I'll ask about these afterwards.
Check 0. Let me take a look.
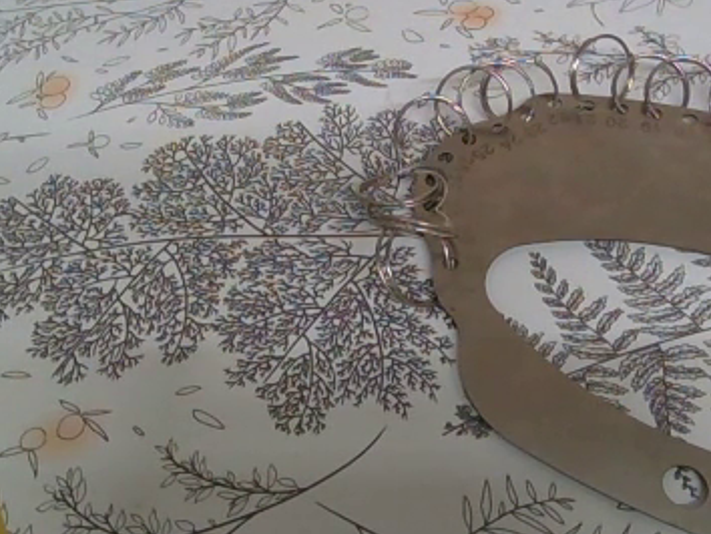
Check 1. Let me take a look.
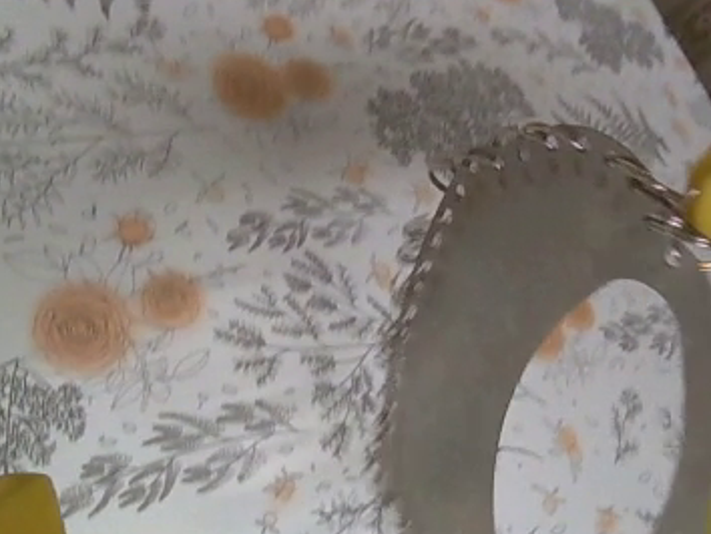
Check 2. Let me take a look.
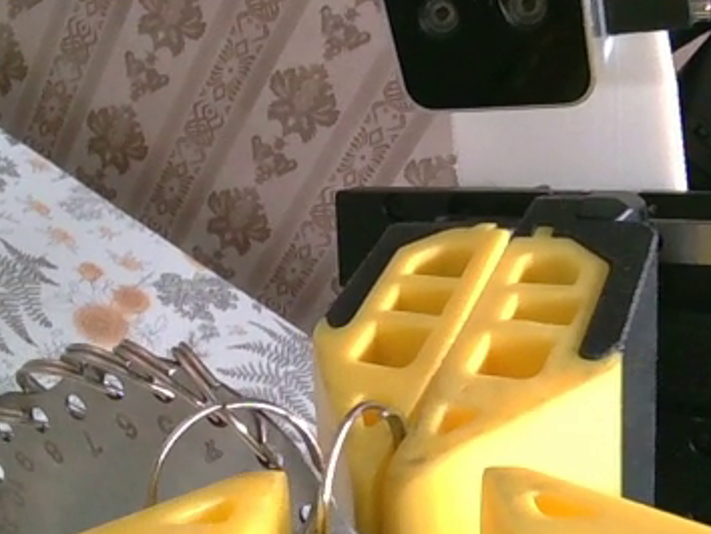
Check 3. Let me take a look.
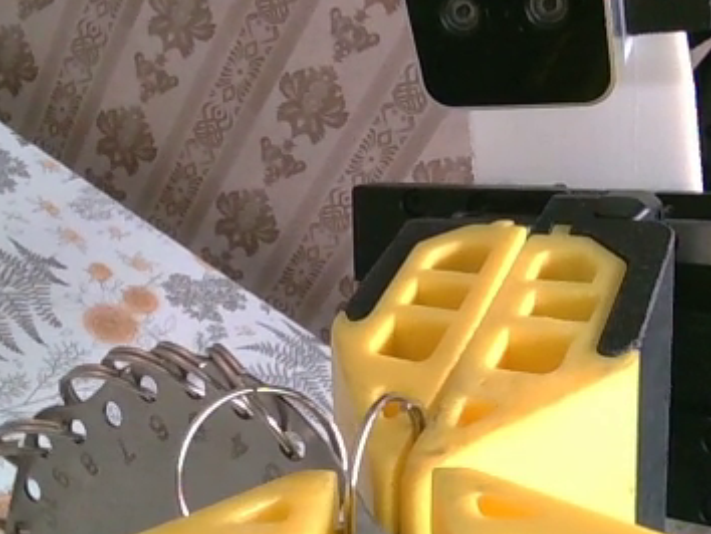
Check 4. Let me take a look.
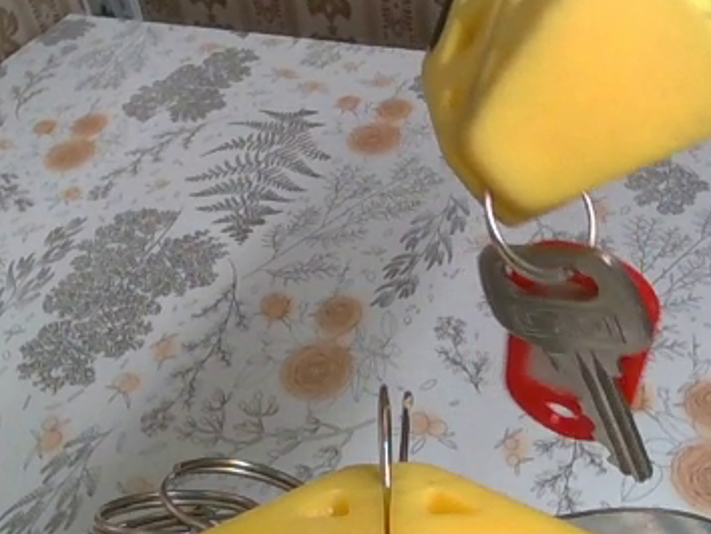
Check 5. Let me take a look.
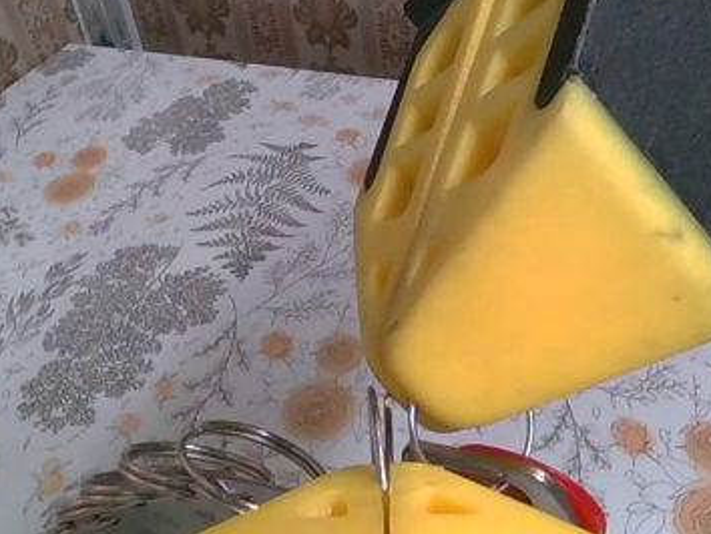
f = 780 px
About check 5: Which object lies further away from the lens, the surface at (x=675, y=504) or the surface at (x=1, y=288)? the surface at (x=1, y=288)
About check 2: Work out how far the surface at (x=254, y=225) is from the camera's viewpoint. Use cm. 74.4 centimeters
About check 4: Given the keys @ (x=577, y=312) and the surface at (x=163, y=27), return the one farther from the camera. the surface at (x=163, y=27)
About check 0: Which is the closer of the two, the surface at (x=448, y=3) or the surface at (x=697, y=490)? the surface at (x=697, y=490)
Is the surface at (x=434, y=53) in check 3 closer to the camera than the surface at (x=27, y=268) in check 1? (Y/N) Y
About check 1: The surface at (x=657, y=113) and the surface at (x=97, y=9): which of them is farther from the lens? the surface at (x=657, y=113)
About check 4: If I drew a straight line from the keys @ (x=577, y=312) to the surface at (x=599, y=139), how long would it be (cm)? 2.5 centimeters
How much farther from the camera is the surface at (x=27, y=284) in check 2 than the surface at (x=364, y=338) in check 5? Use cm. 47.3 centimeters
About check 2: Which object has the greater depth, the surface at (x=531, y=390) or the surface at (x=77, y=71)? the surface at (x=77, y=71)
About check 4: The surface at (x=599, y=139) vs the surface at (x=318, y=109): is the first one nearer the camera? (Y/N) Y
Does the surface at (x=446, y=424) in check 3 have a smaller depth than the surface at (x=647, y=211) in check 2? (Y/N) Y
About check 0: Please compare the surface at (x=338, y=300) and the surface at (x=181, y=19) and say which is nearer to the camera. the surface at (x=338, y=300)
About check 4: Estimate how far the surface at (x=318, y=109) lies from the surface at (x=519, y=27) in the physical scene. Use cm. 53.2 centimeters
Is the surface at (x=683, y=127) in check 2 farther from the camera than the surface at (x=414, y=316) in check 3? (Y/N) Y
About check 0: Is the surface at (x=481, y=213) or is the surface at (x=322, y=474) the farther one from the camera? the surface at (x=481, y=213)
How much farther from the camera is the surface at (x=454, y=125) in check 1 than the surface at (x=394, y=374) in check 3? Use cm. 39.6 centimeters
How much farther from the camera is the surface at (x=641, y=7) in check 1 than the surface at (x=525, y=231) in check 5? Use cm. 64.4 centimeters
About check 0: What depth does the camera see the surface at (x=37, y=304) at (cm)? 21.3 centimeters
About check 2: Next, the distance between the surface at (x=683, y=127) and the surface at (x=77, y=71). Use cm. 64.2 centimeters
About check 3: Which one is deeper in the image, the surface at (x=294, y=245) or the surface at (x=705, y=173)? the surface at (x=294, y=245)
